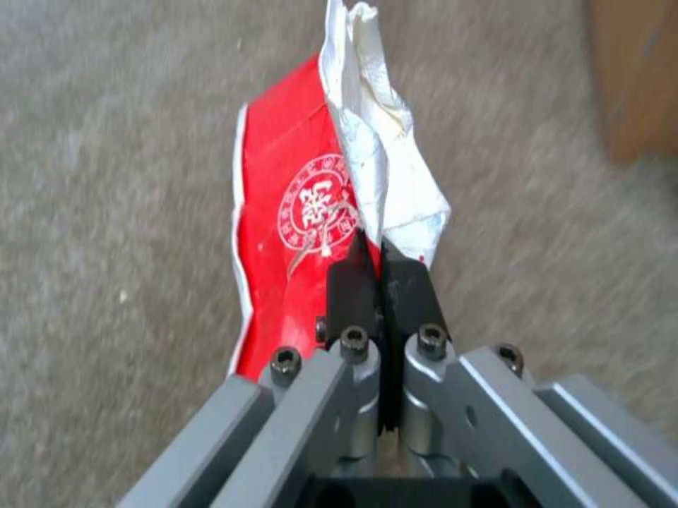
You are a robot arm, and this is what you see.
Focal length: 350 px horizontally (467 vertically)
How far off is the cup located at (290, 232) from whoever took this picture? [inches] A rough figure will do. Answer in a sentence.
From the viewpoint of this photo, the cup located at (290, 232) is 6 in away.

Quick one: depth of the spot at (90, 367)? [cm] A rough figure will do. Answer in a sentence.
The spot at (90, 367) lies at roughly 18 cm from the camera.

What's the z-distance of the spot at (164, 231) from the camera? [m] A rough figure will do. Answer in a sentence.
The spot at (164, 231) appears at a camera distance of 0.22 m.

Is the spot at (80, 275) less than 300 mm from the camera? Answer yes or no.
Yes

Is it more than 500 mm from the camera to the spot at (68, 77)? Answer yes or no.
No

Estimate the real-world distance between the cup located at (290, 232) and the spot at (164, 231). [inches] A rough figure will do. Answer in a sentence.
The real-world distance between the cup located at (290, 232) and the spot at (164, 231) is approximately 4 in.

